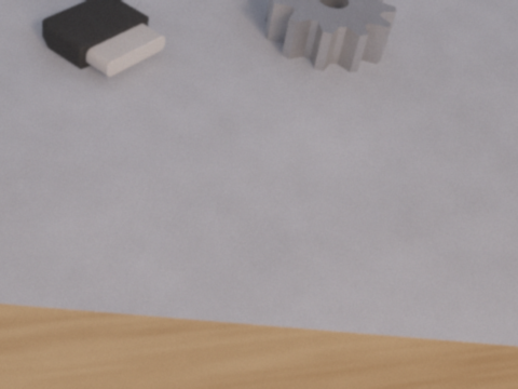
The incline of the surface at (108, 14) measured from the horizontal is 0°.
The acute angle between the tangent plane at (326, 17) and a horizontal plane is 0°.
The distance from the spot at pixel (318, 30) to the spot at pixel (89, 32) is 8.6 centimeters.
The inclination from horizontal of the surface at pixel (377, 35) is 90°.
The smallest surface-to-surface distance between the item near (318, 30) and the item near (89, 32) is 4.4 centimeters.
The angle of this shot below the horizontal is 42°.
